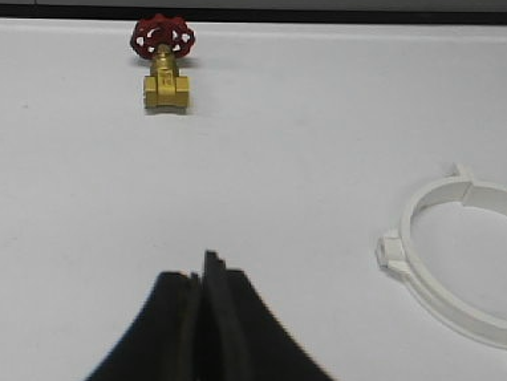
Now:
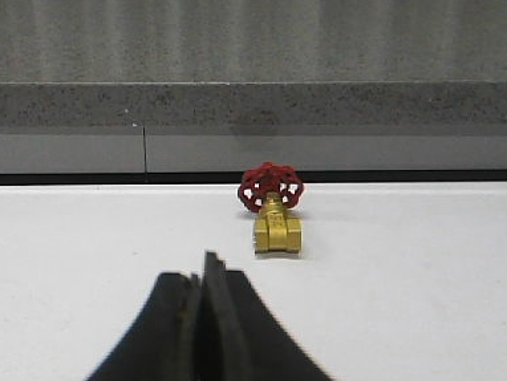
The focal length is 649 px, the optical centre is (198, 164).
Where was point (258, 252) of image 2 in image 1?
[147, 108]
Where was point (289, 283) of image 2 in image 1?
[175, 142]
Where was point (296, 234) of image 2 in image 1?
[184, 93]
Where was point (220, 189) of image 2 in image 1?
[111, 27]
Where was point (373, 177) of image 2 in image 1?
[266, 16]
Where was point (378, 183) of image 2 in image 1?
[270, 24]
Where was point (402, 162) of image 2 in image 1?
[295, 3]
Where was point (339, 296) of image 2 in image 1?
[218, 156]
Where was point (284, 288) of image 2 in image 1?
[170, 148]
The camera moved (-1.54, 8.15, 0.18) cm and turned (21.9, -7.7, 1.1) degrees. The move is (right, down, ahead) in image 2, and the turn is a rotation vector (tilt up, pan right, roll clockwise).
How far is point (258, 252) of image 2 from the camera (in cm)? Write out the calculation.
Match in image 1: (147, 108)
Lens distortion: small
Corrected for the turn = (147, 108) rotated by (-21.9, 7.7, -1.1) degrees = (237, 362)
Parallax in y = 362 - 252 = 110 px
Pixels from centre = 362 - 164 = 198 px
Depth = (focal length * move down - pixels from centre * move ahead) / parallax = (649 * 8.15 - 198 * 0.18) / 110 = (5289.35 - 35.64) / 110 = 5253.71 / 110 = 47.8 cm
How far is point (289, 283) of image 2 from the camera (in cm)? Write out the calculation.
Match in image 1: (175, 142)
Lens distortion: small
Corrected for the turn = (175, 142) rotated by (-21.9, 7.7, -1.1) degrees = (267, 400)
Parallax in y = 400 - 283 = 117 px
Pixels from centre = 400 - 164 = 236 px
Depth = (focal length * move down - pixels from centre * move ahead) / parallax = (649 * 8.15 - 236 * 0.18) / 117 = (5289.35 - 42.48) / 117 = 5246.87 / 117 = 44.8 cm
